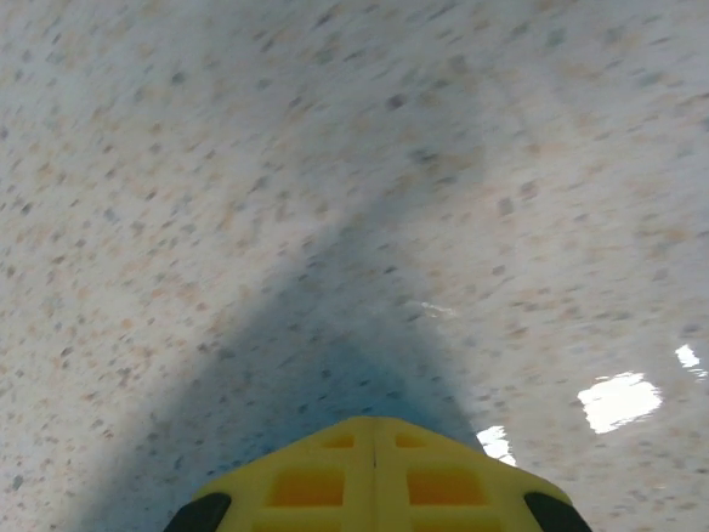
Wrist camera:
What distance is there between the surface at (199,482) and the surface at (551,221)? Answer in meters. Tell me briefly. About 0.142 m, straight-line.
What's the range from the camera to the surface at (551,221)? Answer in meters. Tell me briefly. Approximately 0.123 m.
Looking at this photo, what's the depth of the surface at (238,91)? Answer in meters. Answer in a sentence. That's 0.126 m.
Along the viewing direction, how far away is the surface at (691,513)? Answer in meters. Tell me briefly. Somewhere near 0.141 m.
the depth at the surface at (531,184)? Answer in meters. Answer in a sentence. Its depth is about 0.122 m.
Range to the surface at (148,137)? Answer in meters. Tell me briefly. About 0.133 m from the camera.
